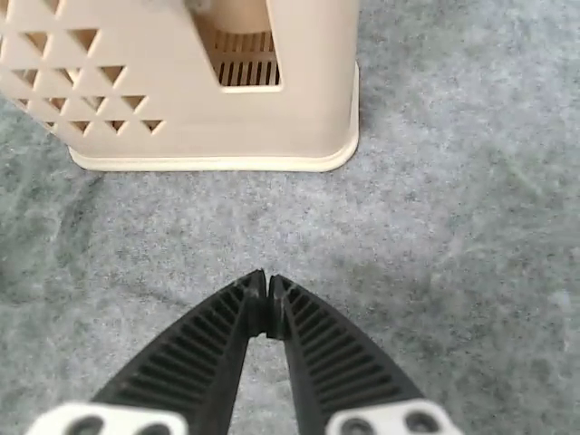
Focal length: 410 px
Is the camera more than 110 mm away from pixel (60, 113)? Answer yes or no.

Yes.

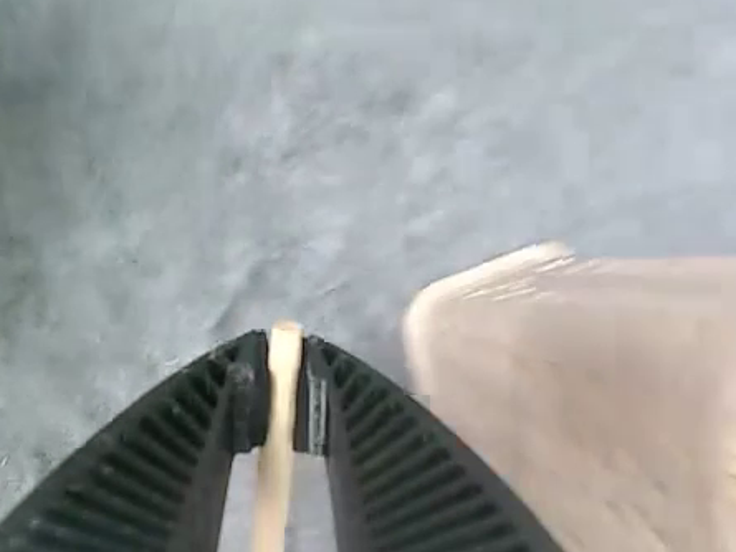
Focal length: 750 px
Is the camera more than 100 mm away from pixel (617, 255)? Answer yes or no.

Yes.

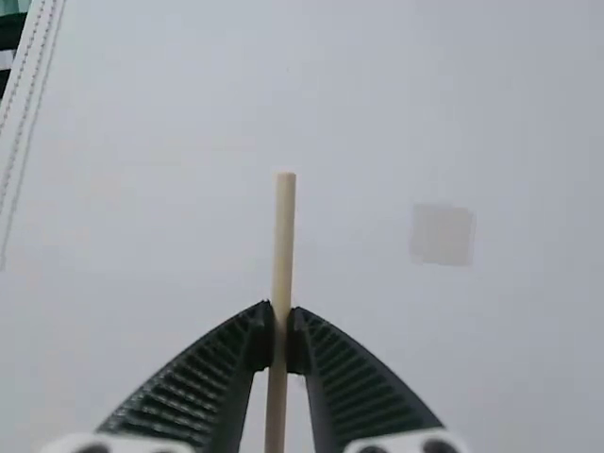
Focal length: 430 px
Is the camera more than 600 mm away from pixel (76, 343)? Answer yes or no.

No.

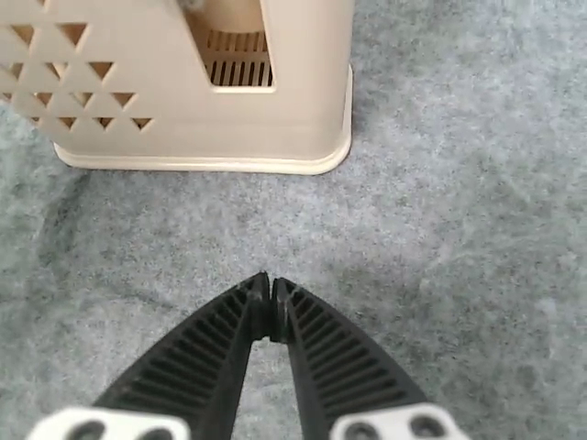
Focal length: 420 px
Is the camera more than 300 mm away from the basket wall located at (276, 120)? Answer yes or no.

No.

